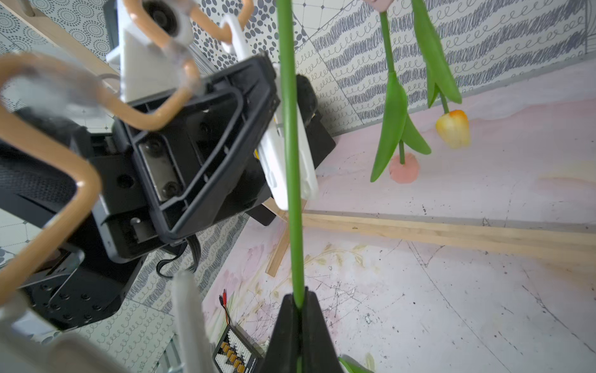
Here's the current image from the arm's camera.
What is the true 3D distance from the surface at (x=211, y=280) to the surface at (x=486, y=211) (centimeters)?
76.1 centimetres
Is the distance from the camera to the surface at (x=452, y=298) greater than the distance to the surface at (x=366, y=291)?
No
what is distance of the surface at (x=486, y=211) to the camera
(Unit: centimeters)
30.0 centimetres
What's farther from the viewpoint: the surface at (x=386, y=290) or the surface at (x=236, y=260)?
The surface at (x=236, y=260)
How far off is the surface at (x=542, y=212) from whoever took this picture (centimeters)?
26.0 centimetres
